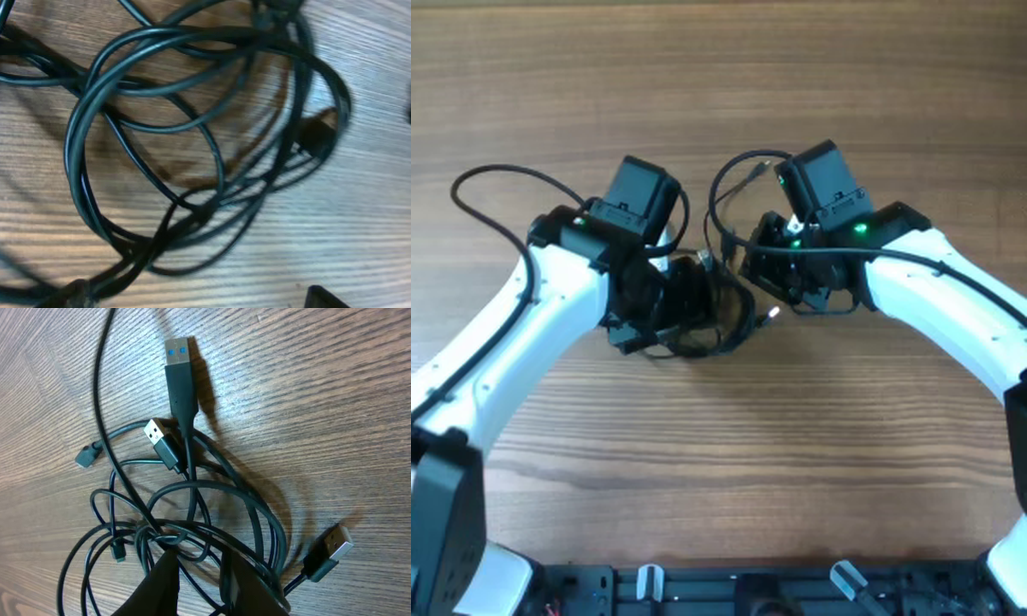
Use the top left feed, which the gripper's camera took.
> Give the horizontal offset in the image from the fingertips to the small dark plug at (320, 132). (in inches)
2.4 in to the right
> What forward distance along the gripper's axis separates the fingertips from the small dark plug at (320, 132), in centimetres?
Roughly 10.2 cm
